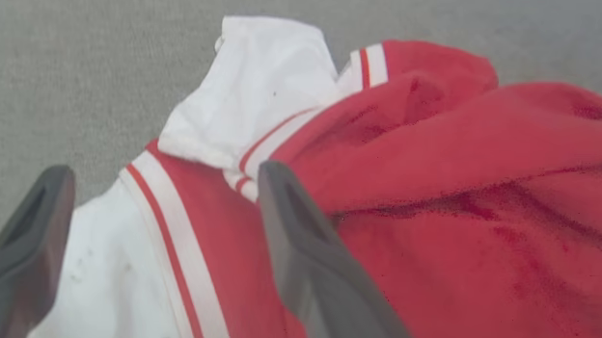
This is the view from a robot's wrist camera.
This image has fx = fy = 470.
Estimate how far from the lens pixel (584, 193) is. [inches] About 6.5 inches.
How far off is pixel (119, 91) from whoever took this picture, in inches? About 9.7 inches.
Let me know the depth of pixel (474, 255). [inches] About 6.6 inches.
Assess if pixel (509, 273) is at a larger distance from the camera than pixel (88, 127). No.
distance from camera to pixel (406, 172), in inches? About 6.7 inches.
